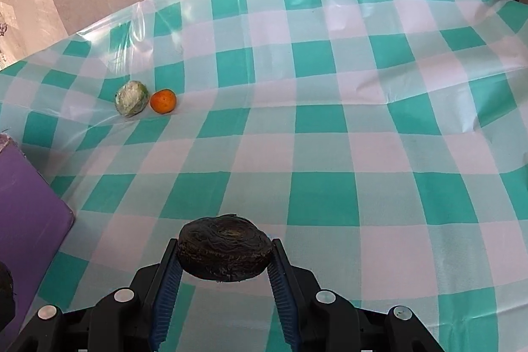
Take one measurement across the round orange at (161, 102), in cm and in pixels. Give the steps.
Actual size ≈ 3.8 cm
Edge pixels: (152, 107), (176, 95)
Apparent size = sqrt((176 - 152)^2 + (107 - 95)^2) = 27 px
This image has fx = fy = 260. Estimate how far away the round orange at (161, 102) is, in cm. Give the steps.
Depth = focal length * actual size / apparent size = 260 * 3.8 / 27 = 36.6 cm
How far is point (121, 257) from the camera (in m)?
0.211
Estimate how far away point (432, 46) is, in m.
0.227
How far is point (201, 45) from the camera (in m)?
0.368
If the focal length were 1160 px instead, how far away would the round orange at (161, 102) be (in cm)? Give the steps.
Depth = focal length * actual size / apparent size = 1160 * 3.8 / 27 = 163.3 cm
